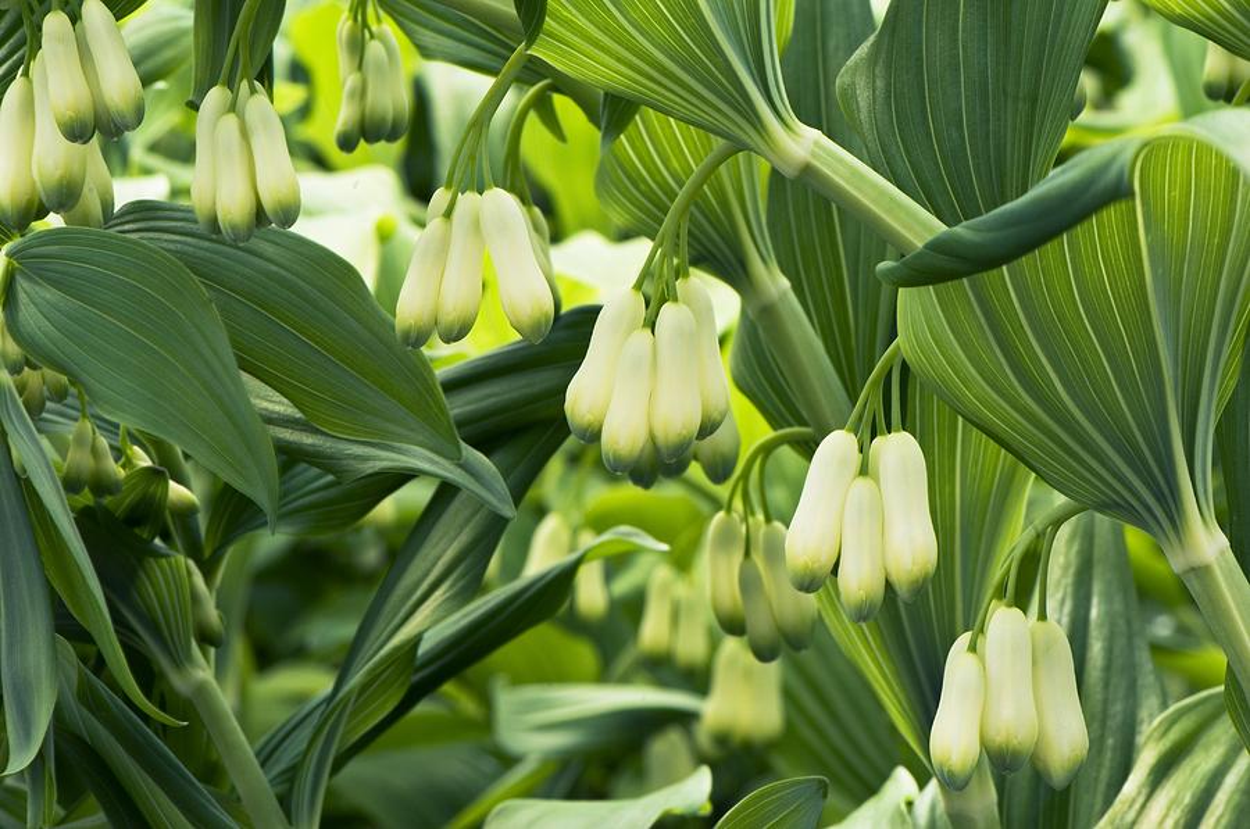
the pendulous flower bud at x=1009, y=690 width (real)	6 mm
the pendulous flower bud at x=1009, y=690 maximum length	19 mm
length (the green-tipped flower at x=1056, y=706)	20 mm
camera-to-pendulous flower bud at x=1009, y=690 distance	286 mm
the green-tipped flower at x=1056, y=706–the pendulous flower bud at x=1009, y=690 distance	7 mm
